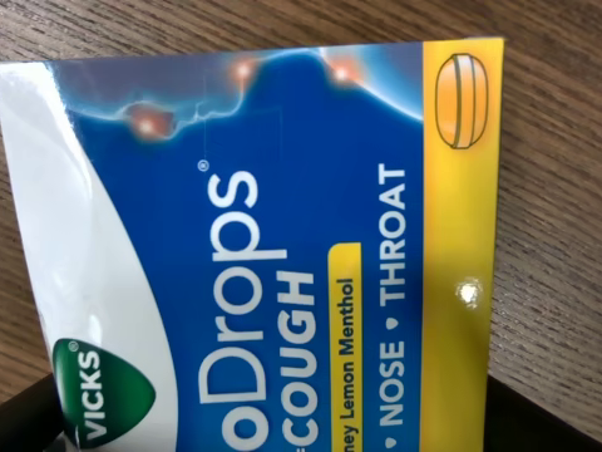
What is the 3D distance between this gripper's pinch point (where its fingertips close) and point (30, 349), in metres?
0.06

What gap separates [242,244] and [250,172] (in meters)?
0.01

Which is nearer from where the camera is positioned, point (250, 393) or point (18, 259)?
point (250, 393)

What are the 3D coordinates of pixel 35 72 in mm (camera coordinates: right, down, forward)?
(-41, -23, 59)

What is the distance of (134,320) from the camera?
0.214 ft

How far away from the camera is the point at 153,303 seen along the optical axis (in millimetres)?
65

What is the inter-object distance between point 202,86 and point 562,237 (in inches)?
3.44

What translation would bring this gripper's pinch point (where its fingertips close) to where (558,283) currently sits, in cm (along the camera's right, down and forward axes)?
(6.6, -2.1, 0.4)

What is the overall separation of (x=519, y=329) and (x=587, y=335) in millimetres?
17

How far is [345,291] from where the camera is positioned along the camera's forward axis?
66 mm

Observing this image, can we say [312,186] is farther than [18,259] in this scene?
No

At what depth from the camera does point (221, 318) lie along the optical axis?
2.59 inches

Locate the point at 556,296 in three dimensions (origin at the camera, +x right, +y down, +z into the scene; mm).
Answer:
(61, 17, 100)

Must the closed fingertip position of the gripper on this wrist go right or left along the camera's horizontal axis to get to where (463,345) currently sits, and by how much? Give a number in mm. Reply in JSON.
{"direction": "right", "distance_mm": 32}

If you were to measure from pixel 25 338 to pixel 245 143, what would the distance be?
7.8 centimetres

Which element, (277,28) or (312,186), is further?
(277,28)

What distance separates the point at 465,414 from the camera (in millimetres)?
71

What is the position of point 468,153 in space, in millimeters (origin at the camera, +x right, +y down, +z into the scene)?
(26, -11, 64)

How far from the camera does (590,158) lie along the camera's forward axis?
9.5 centimetres

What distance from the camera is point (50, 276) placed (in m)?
0.06

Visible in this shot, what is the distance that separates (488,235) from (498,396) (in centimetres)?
3.0

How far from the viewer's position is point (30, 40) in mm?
86

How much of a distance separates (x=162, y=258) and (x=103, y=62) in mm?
31

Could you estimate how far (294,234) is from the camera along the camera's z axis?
0.07 m
